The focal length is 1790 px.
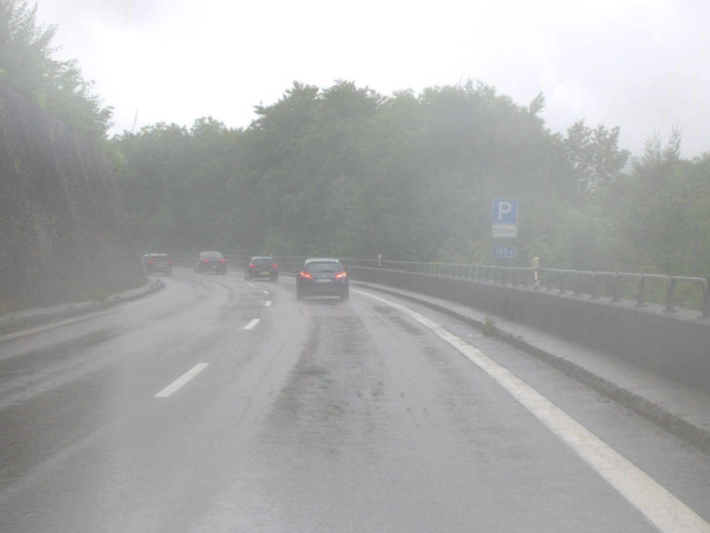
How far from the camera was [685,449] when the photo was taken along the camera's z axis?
1392 cm

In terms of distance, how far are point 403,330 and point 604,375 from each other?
72.2 feet

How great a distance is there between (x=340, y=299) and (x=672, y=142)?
1267 cm

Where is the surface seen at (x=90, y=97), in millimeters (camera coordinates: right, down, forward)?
(-9815, -6214, 66751)

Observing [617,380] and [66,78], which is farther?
[66,78]

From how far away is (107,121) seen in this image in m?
75.9

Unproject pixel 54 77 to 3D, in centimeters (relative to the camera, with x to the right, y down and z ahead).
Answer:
(-930, -581, 5575)

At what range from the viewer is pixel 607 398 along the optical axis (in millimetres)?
19048

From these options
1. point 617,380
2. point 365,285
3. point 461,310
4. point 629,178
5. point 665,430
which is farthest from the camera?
point 629,178

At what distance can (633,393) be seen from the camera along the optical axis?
18302 millimetres

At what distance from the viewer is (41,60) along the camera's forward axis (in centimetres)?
5504

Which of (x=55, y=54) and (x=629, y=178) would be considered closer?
(x=55, y=54)

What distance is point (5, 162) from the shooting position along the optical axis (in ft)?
142

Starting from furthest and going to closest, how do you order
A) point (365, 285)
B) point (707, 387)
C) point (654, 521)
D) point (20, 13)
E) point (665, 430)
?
point (365, 285)
point (20, 13)
point (707, 387)
point (665, 430)
point (654, 521)

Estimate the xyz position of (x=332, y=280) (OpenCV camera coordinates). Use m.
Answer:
(-0.78, 0.47, 60.19)

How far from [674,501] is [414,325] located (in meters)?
31.6

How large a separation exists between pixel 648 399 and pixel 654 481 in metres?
5.34

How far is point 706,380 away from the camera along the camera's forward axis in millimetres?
18164

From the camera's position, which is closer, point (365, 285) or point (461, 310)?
point (461, 310)

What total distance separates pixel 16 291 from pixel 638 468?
92.3ft

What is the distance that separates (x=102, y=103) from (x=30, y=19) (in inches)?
440

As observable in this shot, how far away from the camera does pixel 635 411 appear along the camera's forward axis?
57.3 ft

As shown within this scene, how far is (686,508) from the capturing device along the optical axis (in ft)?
35.3
